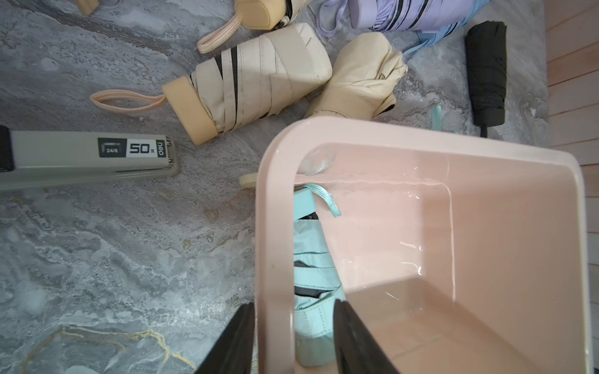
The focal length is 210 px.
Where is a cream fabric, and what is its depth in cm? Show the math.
Position in the image: (369, 69)
Edge pixels: (333, 69), (394, 103)
Size in the image = sqrt((394 - 333)^2 + (103 - 69)^2) = 70 px
Actual size: about 7.3 cm
Depth = focal length * actual size / size in the image = 210 * 7.3 / 70 = 21.9 cm
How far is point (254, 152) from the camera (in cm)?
22.4
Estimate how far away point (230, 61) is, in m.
0.18
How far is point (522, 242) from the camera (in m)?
0.20
